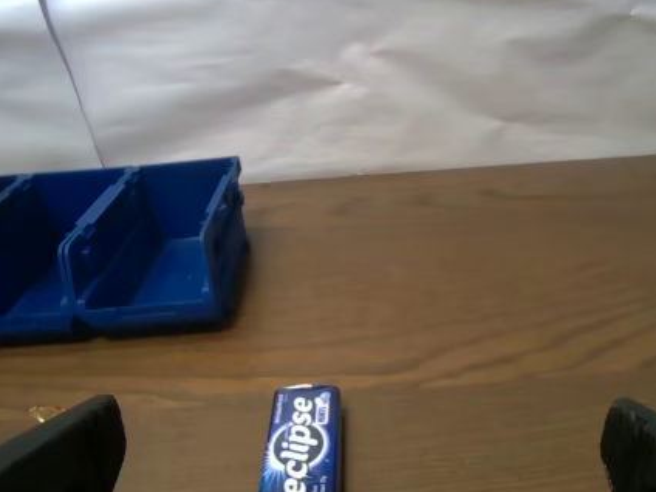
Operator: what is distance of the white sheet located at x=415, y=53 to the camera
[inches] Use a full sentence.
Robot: The white sheet located at x=415, y=53 is at a depth of 20.9 in.
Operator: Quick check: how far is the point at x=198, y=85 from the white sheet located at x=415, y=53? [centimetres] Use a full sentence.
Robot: The direct distance between the point at x=198, y=85 and the white sheet located at x=415, y=53 works out to 23.5 cm.
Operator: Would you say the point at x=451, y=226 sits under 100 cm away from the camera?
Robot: Yes
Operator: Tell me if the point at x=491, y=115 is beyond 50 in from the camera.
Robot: No
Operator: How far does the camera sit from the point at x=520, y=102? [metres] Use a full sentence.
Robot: Seen from the camera, the point at x=520, y=102 lies at a depth of 0.561 m.
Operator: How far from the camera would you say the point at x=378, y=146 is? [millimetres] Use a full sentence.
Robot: In camera coordinates, the point at x=378, y=146 has a depth of 590 mm.
